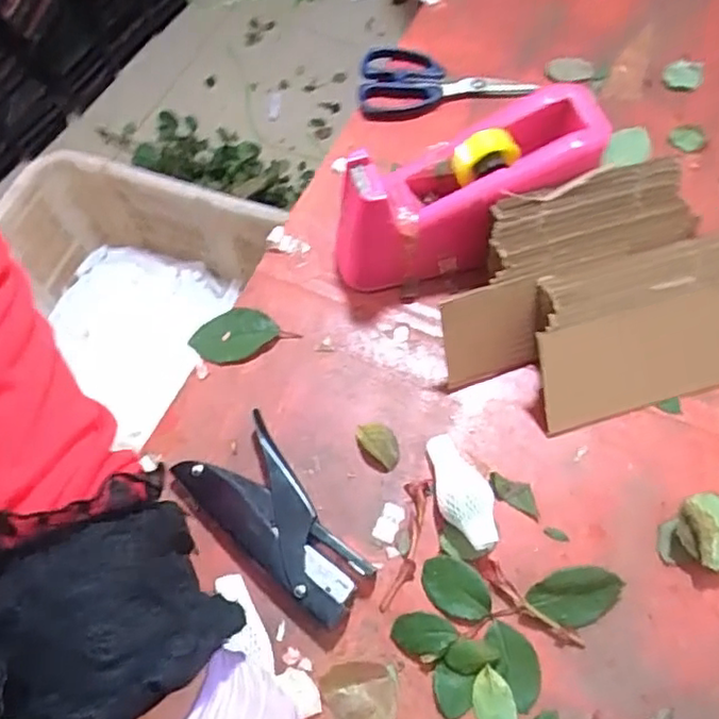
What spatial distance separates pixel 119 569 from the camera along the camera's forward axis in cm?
27.2

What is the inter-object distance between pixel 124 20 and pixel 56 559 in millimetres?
1940

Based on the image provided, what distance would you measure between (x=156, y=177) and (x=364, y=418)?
0.867 metres

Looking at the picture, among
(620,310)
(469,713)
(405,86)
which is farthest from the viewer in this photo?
(405,86)

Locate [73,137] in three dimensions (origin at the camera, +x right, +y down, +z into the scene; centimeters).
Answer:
(-74.9, -58.1, 173.4)

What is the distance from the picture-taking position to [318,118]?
1701mm

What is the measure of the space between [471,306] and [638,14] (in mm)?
407

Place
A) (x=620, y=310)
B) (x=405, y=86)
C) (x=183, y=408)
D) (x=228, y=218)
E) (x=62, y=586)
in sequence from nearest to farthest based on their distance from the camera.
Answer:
(x=62, y=586) < (x=620, y=310) < (x=183, y=408) < (x=405, y=86) < (x=228, y=218)

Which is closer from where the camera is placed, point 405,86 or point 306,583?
point 306,583

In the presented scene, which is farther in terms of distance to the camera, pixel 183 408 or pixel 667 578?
pixel 183 408

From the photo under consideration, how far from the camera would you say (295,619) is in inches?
17.10

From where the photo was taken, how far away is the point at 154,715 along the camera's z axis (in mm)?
280

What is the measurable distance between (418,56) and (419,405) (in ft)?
1.151

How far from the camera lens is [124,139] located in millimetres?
1650

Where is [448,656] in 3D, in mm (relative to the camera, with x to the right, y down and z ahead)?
(55, 186, 413)

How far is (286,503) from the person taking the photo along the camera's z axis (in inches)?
17.70

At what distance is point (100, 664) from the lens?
0.260 metres

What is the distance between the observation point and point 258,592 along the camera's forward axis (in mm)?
445

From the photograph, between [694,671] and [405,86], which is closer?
[694,671]

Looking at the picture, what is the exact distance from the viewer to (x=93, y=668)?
0.851 ft

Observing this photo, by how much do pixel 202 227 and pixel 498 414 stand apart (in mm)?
907

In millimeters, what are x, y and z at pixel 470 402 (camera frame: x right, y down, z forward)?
(83, 32, 493)

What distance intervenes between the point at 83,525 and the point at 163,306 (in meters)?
1.188
